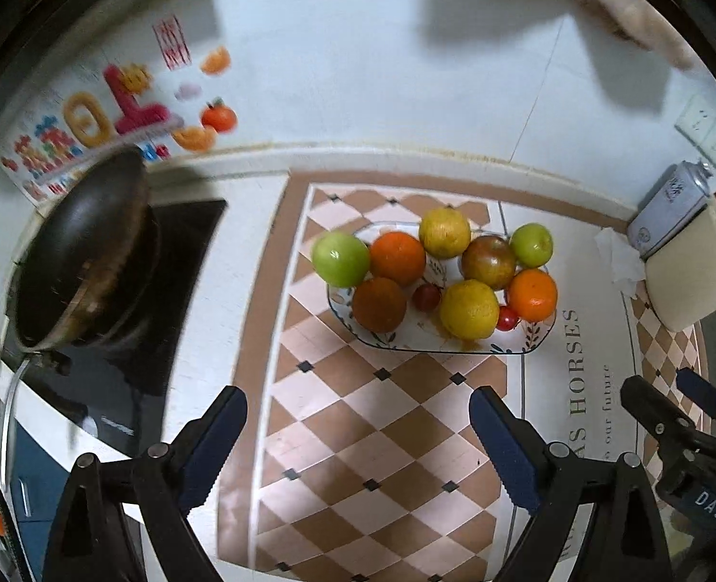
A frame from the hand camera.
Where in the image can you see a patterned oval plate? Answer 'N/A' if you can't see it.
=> column 537, row 341
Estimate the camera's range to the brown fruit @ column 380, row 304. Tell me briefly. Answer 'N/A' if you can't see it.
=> It's about 27.2 cm away.
